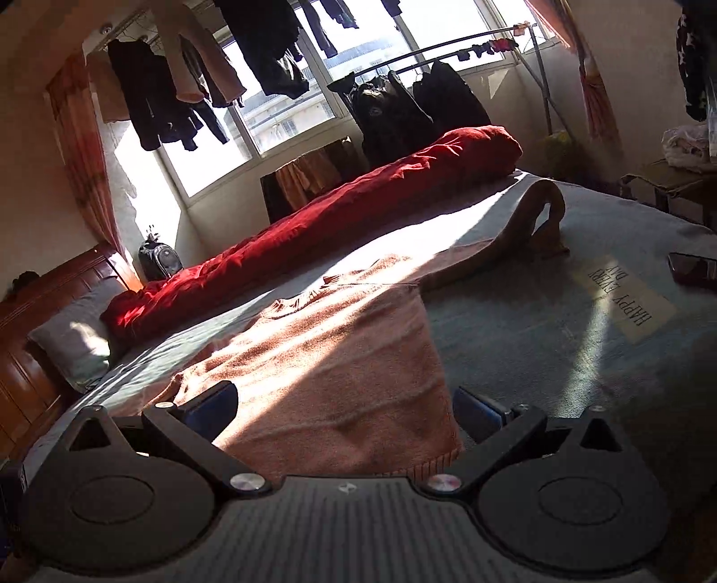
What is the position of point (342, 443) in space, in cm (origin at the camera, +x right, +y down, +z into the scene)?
(-0.4, 12.7, 29.5)

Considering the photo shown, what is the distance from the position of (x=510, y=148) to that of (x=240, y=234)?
2355mm

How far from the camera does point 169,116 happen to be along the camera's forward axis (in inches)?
67.44

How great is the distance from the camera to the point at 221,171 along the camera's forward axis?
8.459 feet

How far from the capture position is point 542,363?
0.269 m

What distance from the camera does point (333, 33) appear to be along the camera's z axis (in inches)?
76.59

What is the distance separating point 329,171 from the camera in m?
1.916

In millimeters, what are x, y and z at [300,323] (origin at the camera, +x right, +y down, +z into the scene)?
(-78, 25, 554)

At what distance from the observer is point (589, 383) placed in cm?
22.3

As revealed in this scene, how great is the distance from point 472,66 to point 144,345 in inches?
112.63

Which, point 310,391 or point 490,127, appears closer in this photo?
point 310,391

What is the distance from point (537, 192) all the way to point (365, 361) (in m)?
0.332

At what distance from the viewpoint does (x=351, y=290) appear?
0.589 meters

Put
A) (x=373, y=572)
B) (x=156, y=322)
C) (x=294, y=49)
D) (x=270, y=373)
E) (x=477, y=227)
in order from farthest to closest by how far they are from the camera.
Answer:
(x=294, y=49), (x=156, y=322), (x=477, y=227), (x=270, y=373), (x=373, y=572)

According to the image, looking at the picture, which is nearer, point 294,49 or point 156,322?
point 156,322

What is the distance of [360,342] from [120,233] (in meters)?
2.152

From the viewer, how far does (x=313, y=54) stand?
6.889 ft

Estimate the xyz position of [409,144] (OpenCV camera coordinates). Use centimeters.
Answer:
(31.9, -83.2, 153.0)

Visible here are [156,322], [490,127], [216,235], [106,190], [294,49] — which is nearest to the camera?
[490,127]

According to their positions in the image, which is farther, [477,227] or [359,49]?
[359,49]

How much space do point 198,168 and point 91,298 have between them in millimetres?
1771

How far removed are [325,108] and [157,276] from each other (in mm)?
1830

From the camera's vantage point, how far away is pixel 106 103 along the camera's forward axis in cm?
135.8
